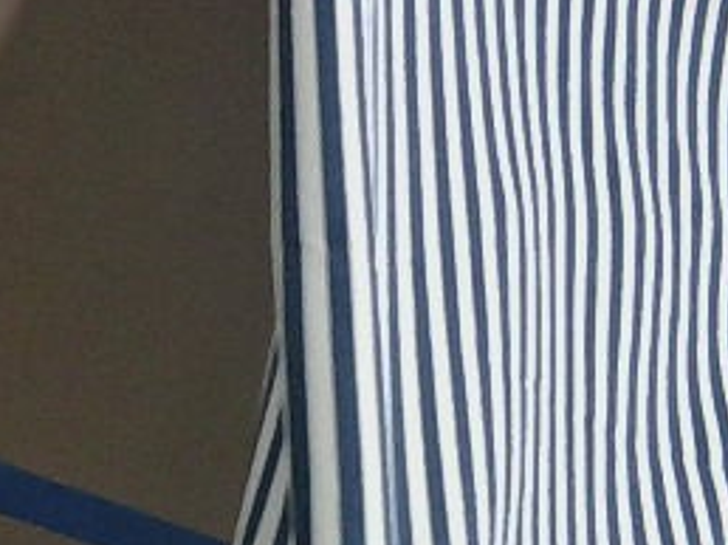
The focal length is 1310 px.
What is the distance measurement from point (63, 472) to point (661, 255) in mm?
131

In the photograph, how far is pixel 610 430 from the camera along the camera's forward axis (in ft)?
0.871

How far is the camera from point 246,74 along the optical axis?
0.261 metres

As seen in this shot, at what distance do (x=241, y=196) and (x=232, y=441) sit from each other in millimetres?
51

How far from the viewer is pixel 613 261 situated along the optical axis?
10.64 inches

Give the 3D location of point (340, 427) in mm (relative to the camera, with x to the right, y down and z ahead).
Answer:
(-3, 19, 165)

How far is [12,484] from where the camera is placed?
26.2 cm

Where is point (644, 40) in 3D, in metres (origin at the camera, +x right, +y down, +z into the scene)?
(0.058, -0.048, 0.278)

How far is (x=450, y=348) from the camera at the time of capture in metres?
0.219

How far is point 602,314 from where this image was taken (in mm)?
267

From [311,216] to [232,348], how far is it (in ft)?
0.321

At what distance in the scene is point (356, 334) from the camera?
171 mm

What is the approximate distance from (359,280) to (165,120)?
0.096m

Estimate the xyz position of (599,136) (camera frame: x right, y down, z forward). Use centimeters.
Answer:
(4.7, -2.8, 27.0)

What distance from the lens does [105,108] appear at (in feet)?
0.833

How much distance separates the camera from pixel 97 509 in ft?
0.879

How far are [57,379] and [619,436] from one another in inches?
4.43

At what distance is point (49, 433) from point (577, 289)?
109 millimetres
